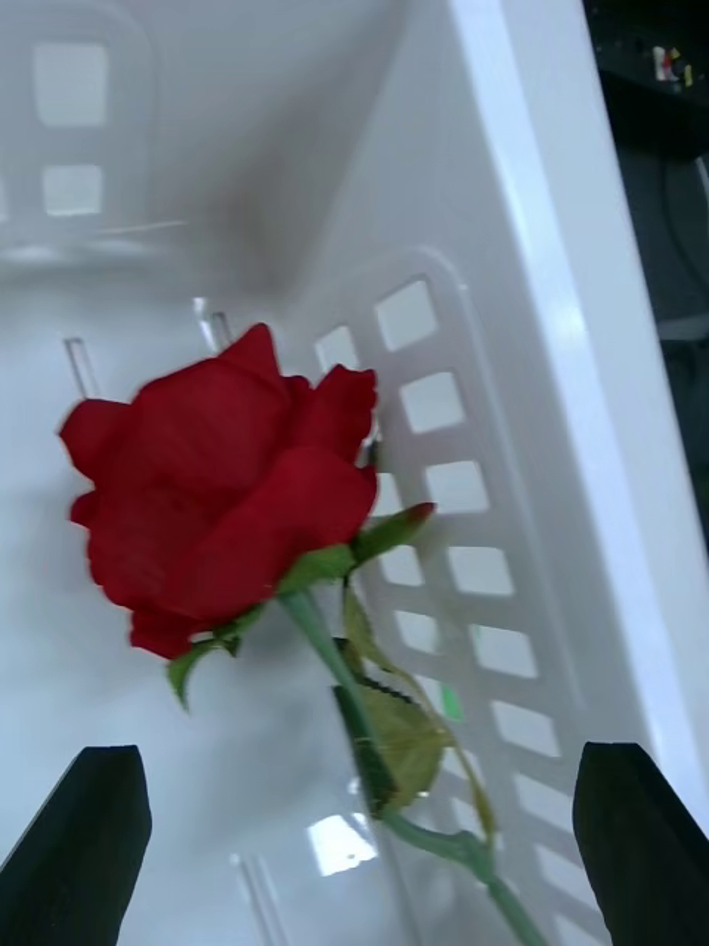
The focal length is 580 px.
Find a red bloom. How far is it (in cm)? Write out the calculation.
Pixel: (206, 494)
Opposite edges: (87, 547), (369, 423)
Apparent size = √((369 − 87)² + (547 − 423)²) = 308 px
True size ≈ 7.2 cm
Distance from the camera = focal length × true size / apparent size = 580 × 7.2 / 308 = 13.6 cm
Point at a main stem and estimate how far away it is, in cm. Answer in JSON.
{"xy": [303, 609], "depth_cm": 15.0}
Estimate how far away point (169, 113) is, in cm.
13.3
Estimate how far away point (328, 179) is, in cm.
16.1
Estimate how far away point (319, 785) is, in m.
0.20
